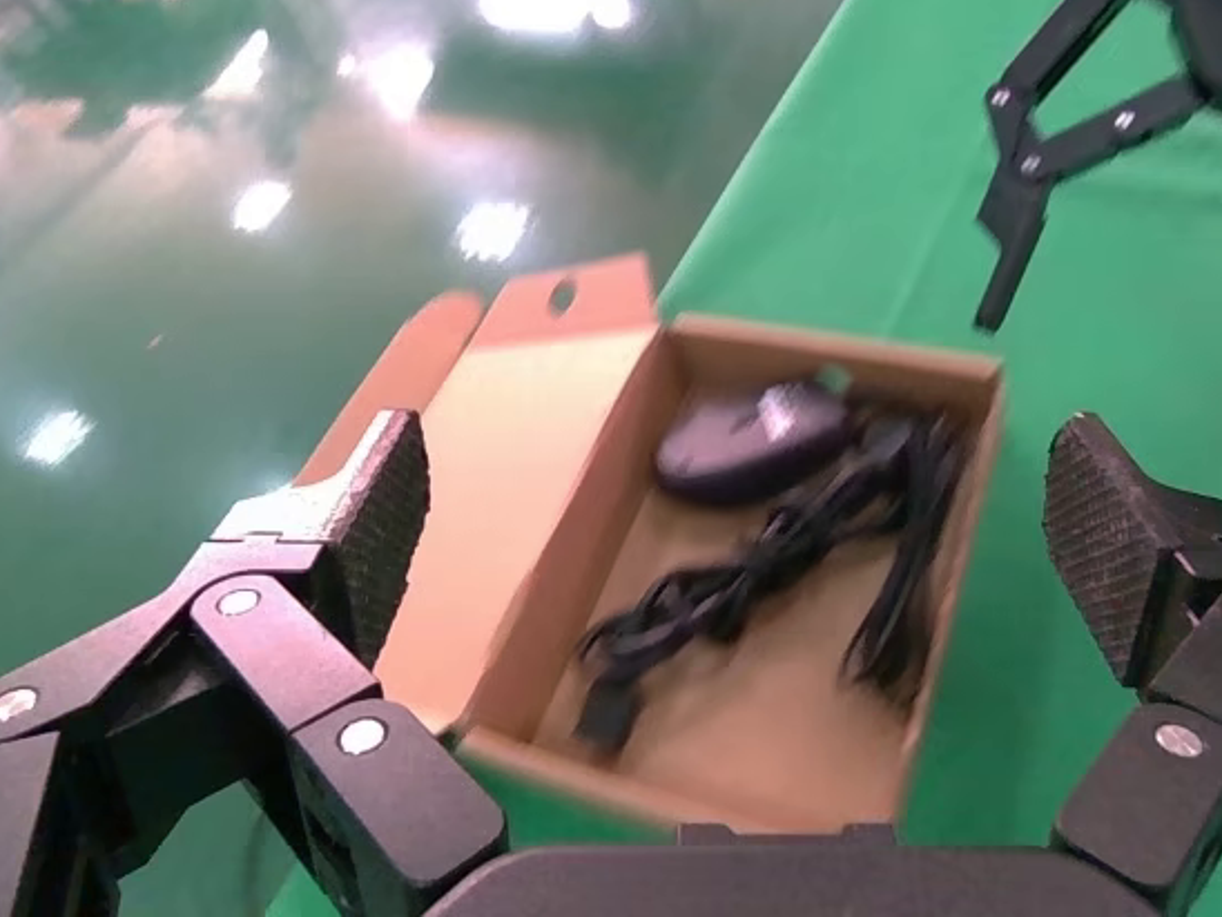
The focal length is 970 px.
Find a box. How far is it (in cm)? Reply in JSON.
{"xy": [547, 387], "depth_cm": 59.9}
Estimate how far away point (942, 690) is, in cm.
43.2
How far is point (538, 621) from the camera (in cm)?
47.3
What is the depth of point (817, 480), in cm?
51.0
